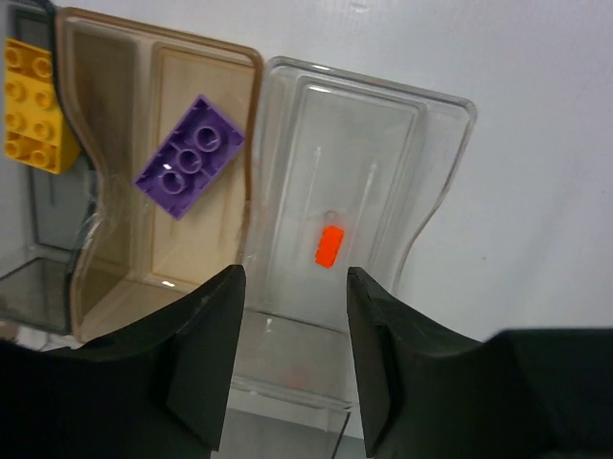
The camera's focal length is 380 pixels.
If the image is split into two equal columns numbered 0 and 1 from the left, which holds the purple lego located at 205,141, column 1 or column 0?

column 0

Would moving the purple lego located at 205,141 a bit to the right, as the camera sees it, bring it sideways closer to the yellow brick located at 45,143?

no

